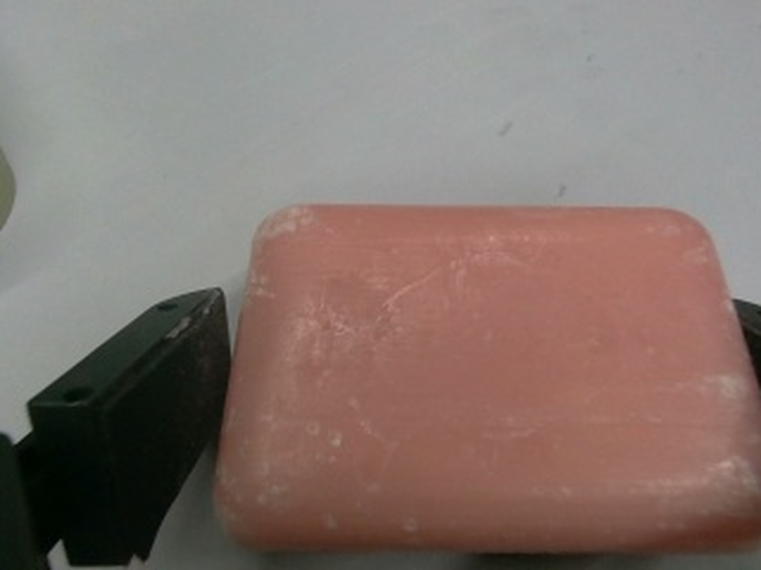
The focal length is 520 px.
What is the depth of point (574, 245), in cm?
7.5
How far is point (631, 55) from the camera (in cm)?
14.1
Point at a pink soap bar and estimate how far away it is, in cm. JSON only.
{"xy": [495, 381], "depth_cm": 6.6}
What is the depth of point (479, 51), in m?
0.14
